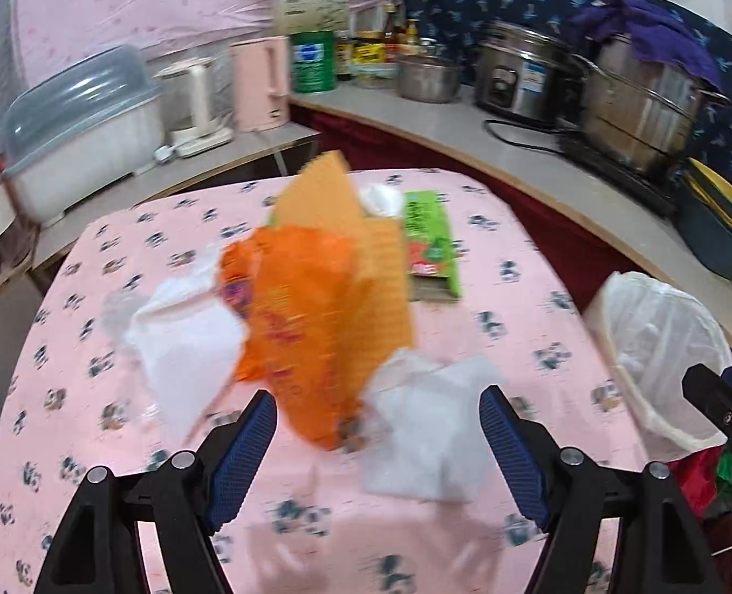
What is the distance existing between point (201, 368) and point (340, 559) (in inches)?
7.38

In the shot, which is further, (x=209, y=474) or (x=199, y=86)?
(x=199, y=86)

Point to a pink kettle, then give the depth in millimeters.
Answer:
[262,84], 645 millimeters

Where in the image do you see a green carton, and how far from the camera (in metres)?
(429, 243), 0.343 metres

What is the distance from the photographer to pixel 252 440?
9.0 centimetres

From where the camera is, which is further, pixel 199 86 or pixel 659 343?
pixel 199 86

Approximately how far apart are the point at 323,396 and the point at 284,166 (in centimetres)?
60.5

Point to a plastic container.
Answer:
(84, 125)

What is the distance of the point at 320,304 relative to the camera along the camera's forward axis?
0.510 ft

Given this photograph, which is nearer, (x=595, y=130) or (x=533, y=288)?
(x=533, y=288)

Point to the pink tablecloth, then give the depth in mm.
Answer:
(483, 556), 158 mm

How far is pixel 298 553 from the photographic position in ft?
0.532

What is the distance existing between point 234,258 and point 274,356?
11.7 cm

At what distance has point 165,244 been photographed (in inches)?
14.94

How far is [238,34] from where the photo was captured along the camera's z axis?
2.252 feet

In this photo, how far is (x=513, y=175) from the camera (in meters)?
0.459

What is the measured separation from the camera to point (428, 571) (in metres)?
0.154

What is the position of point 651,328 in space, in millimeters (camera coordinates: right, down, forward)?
(418, 45, 352)

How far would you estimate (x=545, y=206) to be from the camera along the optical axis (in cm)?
44.8

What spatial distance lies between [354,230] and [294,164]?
620mm

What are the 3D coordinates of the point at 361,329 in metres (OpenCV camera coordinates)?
(-0.003, 0.019, 0.192)
